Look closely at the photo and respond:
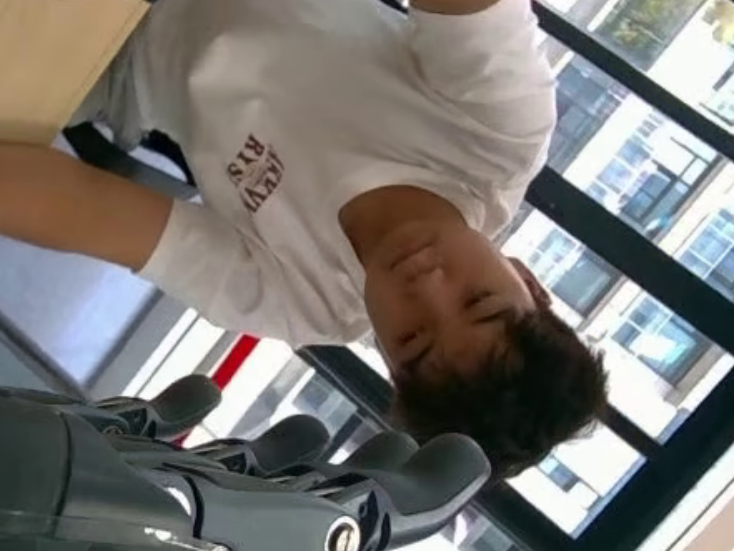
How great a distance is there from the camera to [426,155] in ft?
2.396

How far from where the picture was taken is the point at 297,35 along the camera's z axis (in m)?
0.730

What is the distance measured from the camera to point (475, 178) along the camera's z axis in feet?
2.414

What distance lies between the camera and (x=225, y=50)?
742mm

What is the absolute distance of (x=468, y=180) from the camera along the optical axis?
0.736 metres

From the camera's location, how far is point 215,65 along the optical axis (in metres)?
0.746

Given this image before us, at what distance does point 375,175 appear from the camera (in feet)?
2.417
